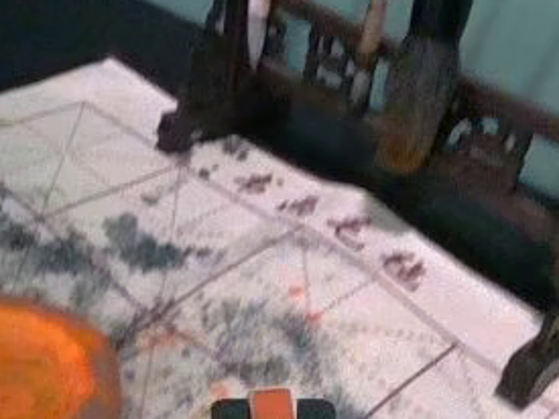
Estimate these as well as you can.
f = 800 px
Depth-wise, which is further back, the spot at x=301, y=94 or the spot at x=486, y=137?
The spot at x=301, y=94.
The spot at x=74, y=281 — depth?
38.3 cm.
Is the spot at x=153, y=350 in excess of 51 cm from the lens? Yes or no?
No.
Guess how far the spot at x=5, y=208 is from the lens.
42.4 cm.
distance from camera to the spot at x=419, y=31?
35.3 cm.
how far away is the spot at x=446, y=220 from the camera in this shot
45.8 cm.
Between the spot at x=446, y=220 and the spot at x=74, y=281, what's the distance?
20.8 cm.
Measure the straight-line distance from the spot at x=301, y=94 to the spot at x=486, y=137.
12.1 cm.
